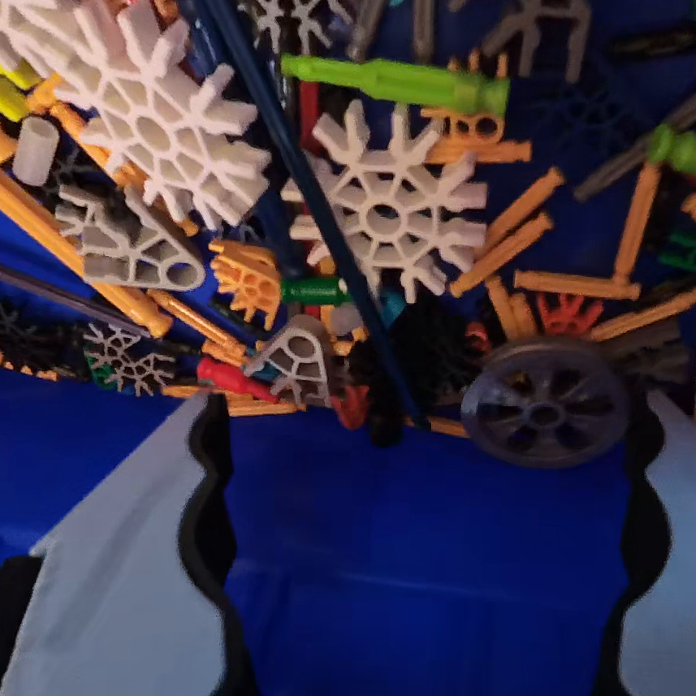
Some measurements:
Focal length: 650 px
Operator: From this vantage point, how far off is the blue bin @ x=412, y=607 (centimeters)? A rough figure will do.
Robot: 13 cm.
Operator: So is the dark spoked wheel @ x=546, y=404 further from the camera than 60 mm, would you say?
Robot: Yes.
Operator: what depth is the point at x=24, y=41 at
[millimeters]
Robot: 122 mm.
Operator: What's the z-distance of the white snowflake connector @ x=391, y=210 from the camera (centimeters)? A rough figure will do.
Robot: 13 cm.
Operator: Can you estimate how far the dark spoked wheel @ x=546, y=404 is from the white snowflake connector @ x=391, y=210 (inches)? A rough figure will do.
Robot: 2 in.
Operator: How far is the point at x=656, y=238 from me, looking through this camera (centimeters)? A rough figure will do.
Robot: 12 cm.
